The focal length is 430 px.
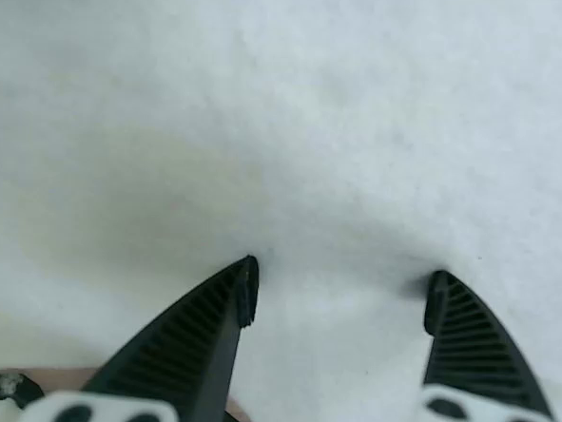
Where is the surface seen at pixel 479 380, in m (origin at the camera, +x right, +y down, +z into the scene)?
(0.042, 0.036, 0.090)

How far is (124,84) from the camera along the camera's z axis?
0.106 m

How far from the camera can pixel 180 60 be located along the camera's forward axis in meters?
0.102

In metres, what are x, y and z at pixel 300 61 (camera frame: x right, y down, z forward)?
(0.004, -0.035, 0.100)

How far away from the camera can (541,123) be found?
10.1 centimetres

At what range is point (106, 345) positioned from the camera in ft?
0.479

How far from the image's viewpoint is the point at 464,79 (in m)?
0.098

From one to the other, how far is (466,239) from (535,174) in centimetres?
2.3

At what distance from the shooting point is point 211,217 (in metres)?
0.120

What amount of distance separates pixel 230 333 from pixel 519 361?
65 millimetres

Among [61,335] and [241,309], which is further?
[61,335]

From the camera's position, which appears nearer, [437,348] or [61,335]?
[437,348]

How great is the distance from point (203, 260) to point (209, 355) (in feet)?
0.137

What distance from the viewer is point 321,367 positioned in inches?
5.55

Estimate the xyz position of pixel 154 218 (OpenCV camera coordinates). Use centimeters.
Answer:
(-3.6, 0.2, 12.2)

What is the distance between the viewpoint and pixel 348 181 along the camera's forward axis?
11.2 centimetres

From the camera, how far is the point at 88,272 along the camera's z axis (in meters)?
0.132

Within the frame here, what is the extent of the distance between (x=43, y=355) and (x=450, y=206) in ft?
0.468

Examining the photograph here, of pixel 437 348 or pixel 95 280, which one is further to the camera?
pixel 95 280

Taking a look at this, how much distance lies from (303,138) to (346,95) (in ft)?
0.048
